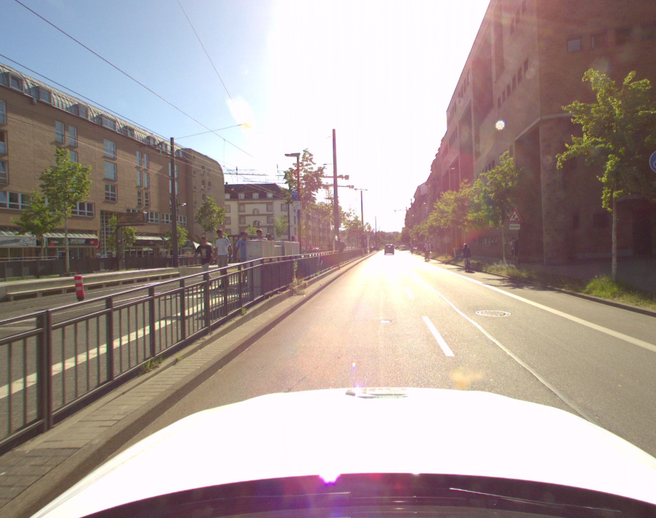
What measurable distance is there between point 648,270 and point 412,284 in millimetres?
10099

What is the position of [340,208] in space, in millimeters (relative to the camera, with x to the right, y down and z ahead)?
(1114, -3905, 28954)

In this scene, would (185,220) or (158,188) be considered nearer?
(158,188)

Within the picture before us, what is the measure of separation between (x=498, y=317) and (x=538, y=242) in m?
20.1

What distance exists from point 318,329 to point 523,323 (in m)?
4.05

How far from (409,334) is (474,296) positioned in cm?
533

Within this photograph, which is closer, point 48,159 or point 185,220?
point 48,159

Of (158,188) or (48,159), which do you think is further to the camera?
(158,188)

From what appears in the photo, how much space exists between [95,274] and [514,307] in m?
20.2

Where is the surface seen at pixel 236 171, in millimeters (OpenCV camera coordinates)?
(-6405, -6290, 27897)

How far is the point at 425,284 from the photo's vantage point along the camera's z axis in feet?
48.8

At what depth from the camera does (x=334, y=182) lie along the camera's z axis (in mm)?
26647

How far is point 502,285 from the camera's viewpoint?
1375cm

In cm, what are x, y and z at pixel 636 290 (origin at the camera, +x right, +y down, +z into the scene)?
(872, 89, 971)

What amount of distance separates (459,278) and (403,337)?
39.0 feet

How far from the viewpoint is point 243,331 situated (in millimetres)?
6648

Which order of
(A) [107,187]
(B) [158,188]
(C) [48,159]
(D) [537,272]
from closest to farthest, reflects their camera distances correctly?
(D) [537,272], (C) [48,159], (A) [107,187], (B) [158,188]

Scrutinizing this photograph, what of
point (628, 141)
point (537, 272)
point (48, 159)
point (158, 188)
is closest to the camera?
point (628, 141)

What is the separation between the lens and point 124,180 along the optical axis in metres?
53.8

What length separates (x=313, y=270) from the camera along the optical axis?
15366mm

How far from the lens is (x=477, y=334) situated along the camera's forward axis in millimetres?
6511

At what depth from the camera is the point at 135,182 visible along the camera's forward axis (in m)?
55.8

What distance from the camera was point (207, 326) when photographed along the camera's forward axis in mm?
6106
